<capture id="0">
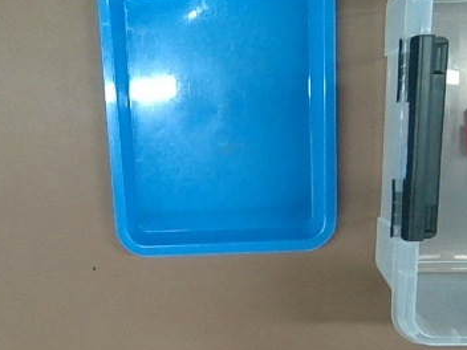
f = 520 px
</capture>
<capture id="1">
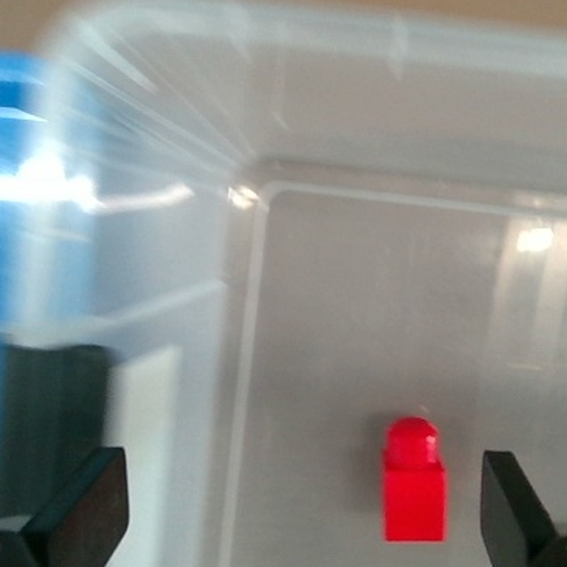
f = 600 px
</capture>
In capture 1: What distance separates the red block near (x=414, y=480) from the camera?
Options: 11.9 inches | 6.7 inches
11.9 inches
